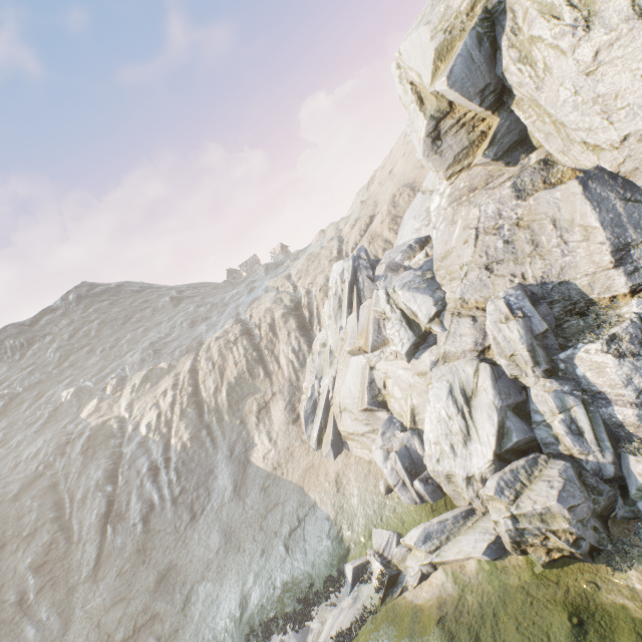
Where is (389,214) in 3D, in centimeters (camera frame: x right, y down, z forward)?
(878, -1365, 4100)

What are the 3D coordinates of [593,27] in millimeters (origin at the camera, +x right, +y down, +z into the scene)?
(9260, -9976, 10914)

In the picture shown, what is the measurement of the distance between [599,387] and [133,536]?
1369 inches

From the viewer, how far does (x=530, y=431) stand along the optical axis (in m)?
13.6

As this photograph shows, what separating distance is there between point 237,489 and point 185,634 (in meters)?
9.23

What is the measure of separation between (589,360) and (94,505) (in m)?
41.8

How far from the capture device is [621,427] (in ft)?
38.7

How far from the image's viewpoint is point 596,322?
12906mm

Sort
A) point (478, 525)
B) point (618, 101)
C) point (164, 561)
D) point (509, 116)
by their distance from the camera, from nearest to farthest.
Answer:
point (618, 101), point (478, 525), point (509, 116), point (164, 561)

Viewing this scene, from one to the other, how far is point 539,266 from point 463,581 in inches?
541

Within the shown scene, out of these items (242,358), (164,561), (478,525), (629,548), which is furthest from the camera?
(242,358)

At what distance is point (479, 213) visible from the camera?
17.5m

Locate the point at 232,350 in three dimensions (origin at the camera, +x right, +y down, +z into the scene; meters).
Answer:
(-11.95, 3.98, 43.22)

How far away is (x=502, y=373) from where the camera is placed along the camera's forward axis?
50.4 ft

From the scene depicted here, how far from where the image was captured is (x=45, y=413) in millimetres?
55469

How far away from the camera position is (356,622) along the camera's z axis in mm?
14531

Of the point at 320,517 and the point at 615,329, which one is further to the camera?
the point at 320,517

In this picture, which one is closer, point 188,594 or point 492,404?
point 492,404

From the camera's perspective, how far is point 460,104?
16922 mm

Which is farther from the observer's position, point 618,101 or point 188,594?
point 188,594

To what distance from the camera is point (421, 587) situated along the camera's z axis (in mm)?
13758

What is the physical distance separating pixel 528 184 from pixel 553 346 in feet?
26.5

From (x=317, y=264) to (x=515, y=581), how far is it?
42577 mm
